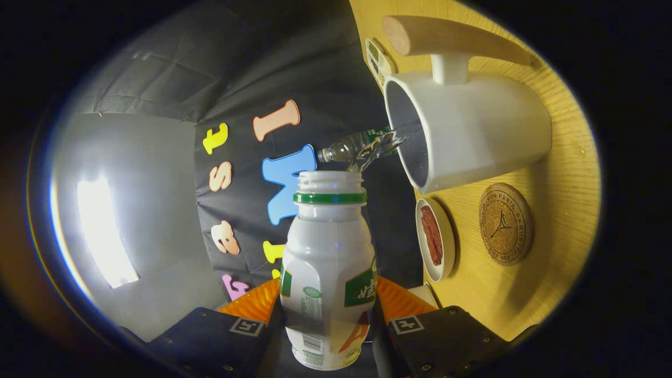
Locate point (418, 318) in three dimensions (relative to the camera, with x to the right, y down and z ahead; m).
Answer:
(0.038, 0.065, 0.058)

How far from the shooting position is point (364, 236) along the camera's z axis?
0.302 ft

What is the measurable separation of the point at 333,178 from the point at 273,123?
3.120ft

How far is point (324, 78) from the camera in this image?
79.8 centimetres

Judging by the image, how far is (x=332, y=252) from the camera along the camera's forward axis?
0.081m

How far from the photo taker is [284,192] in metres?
0.868

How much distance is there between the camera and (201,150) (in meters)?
1.080

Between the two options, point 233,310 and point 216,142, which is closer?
point 233,310

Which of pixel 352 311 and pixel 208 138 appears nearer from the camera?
pixel 352 311

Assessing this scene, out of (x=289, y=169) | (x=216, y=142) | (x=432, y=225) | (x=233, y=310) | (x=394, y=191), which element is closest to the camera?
(x=233, y=310)

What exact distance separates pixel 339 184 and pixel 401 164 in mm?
701

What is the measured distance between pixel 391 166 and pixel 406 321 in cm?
72.9

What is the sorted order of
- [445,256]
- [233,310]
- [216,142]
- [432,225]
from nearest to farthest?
[233,310], [445,256], [432,225], [216,142]

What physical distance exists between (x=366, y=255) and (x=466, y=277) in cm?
25.4

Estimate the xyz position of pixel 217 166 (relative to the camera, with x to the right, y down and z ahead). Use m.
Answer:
(-0.750, -0.172, 1.019)

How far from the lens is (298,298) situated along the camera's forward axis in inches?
3.14

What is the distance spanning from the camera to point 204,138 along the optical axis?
1066 millimetres

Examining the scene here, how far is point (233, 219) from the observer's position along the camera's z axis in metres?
0.965

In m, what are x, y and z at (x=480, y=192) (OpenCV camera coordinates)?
(0.157, 0.002, 0.160)

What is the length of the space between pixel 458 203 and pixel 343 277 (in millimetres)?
238

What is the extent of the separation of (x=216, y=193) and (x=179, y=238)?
1.985 ft

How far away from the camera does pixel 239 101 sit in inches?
35.20

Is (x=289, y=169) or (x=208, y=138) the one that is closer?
(x=289, y=169)
